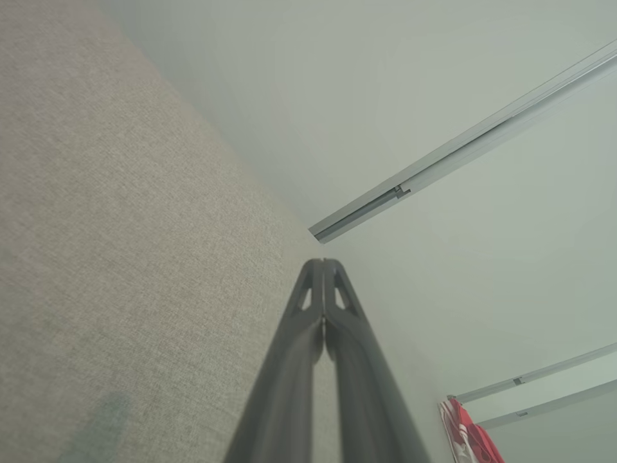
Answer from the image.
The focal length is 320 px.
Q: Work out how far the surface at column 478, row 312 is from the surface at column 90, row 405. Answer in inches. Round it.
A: Around 41 in.
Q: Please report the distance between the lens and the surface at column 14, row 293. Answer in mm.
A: Around 135 mm.
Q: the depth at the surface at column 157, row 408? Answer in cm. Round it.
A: Around 16 cm.
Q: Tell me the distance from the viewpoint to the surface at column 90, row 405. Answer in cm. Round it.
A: Around 14 cm.
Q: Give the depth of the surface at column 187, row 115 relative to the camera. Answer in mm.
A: Around 348 mm.
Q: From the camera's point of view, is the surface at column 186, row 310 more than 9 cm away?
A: Yep.
